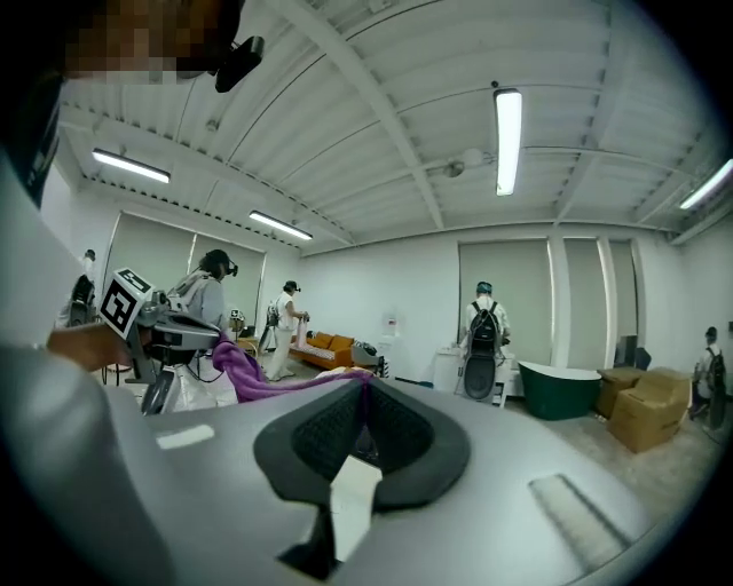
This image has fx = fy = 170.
(1) If you stretched a string from the orange sofa @ [325, 348] straight to pixel [352, 305], how long would it be, in m? Answer in a sentence.
Solution: From the orange sofa @ [325, 348] to pixel [352, 305] it is 1.14 meters.
(2) Tell me how much more distant pixel [314, 282] is than the orange sofa @ [325, 348]. Measure in m. Answer in a sentence.
Solution: The distance from the camera to pixel [314, 282] minus the distance to the orange sofa @ [325, 348] comes out to 0.85 meters.
(3) Work out how far pixel [291, 229] is from the camera's viewpoint. Measure in m. Answer in a sentence.
Solution: From the lens, pixel [291, 229] is about 2.80 meters away.
(4) Work out whether pixel [352, 305] or pixel [490, 179] is the more distant one. Answer in a sentence.
Solution: In terms of distance to the camera, between pixel [352, 305] and pixel [490, 179] the larger belongs to pixel [352, 305].
(5) From the camera, how far is pixel [439, 246], in m? Answer in a sentence.
Solution: In this image, the depth of pixel [439, 246] is roughly 2.99 meters.
(6) Pixel [291, 229] and pixel [314, 282]: distance, in m? Answer in a sentence.
Solution: A string stretched from pixel [291, 229] to pixel [314, 282] would measure 1.96 meters.
(7) How far would I have to move to get from pixel [323, 330] to pixel [439, 246] in a straight line, in m? Answer in a sentence.
Solution: Measured point to point, pixel [323, 330] and pixel [439, 246] are 3.22 meters apart.
(8) how far apart pixel [329, 245] and pixel [490, 179]
Measure in m. Answer in a sentence.
Solution: Going straight from pixel [329, 245] to pixel [490, 179] covers 3.60 meters.
